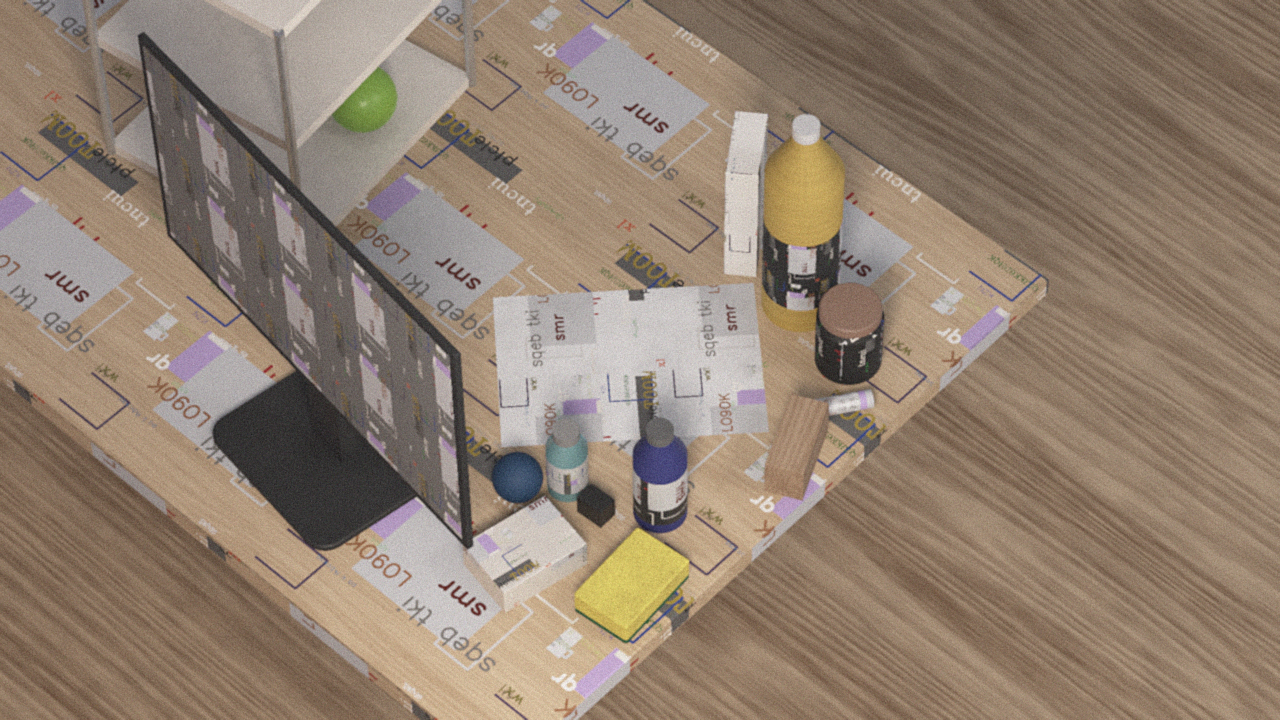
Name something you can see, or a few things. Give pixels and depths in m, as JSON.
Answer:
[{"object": "ball", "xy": [517, 477], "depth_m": 4.750}, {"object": "bottle", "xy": [801, 226], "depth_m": 4.780}]

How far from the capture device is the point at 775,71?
6340 mm

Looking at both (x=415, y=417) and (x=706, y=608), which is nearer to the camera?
(x=415, y=417)

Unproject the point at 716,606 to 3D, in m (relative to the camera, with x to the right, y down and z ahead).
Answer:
(0.101, 0.326, 5.779)

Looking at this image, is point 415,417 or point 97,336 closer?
point 415,417

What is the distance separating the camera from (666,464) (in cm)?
467.7

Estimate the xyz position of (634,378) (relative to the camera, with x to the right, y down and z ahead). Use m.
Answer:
(-0.006, 0.021, 4.894)

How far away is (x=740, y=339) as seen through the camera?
4926mm

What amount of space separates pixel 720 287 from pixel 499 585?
499 mm

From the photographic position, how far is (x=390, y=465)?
4657 millimetres

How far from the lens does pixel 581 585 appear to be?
468.9 centimetres

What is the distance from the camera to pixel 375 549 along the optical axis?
475.7 centimetres

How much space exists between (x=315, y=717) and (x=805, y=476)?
3.748ft

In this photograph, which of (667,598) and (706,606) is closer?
(667,598)

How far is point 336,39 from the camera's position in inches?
194.06

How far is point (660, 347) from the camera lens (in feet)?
16.142

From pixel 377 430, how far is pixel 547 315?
38.4 centimetres

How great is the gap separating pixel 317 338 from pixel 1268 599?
5.503ft
